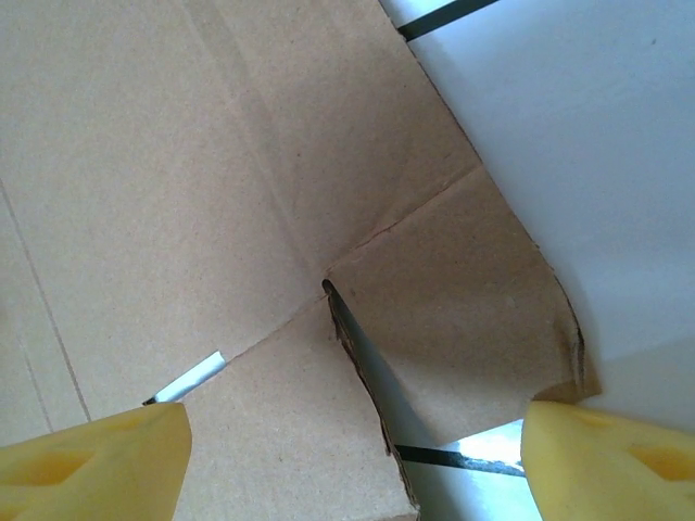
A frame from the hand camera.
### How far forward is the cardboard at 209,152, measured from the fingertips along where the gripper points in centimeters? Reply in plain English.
The cardboard at 209,152: 6.7 cm.

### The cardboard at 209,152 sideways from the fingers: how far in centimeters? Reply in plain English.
It comes to 4.5 cm to the left.

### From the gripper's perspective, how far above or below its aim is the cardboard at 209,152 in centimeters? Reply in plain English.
It's 4.4 cm up.

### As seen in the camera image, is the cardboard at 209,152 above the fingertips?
Yes.

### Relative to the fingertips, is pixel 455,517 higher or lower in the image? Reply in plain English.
Pixel 455,517 is lower in the image.

